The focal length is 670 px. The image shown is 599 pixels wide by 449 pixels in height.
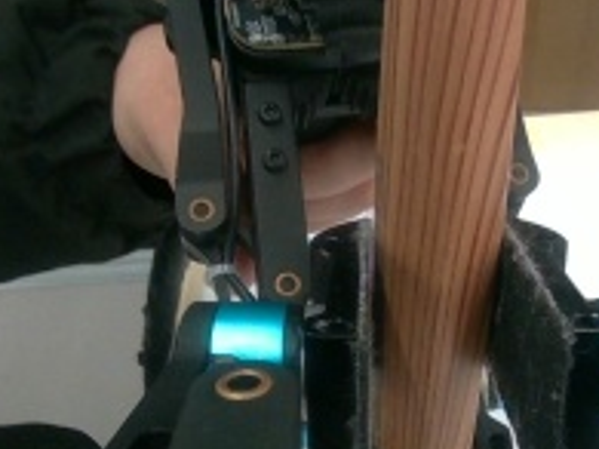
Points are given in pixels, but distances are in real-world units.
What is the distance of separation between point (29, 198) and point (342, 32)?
0.174 m

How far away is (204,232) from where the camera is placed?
0.481ft

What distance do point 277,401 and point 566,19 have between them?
200.0 cm

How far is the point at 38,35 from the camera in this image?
274 millimetres

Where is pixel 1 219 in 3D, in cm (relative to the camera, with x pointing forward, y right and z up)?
(29.1, -12.3, 0.2)

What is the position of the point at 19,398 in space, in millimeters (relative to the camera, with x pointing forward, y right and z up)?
(1258, -506, -319)

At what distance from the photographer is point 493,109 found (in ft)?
0.248

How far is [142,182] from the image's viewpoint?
27.4 cm

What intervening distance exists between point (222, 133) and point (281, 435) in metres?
0.105

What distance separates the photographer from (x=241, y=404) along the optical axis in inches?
2.43

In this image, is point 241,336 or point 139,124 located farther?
point 139,124

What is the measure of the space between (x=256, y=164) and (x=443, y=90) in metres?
0.084

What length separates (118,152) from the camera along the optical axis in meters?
0.267

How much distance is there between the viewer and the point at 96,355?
1.331 metres

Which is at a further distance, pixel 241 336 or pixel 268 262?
pixel 268 262

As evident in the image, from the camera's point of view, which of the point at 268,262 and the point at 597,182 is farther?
the point at 597,182

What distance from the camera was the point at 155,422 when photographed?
6.7 centimetres

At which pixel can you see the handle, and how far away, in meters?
[450, 192], 0.081 meters
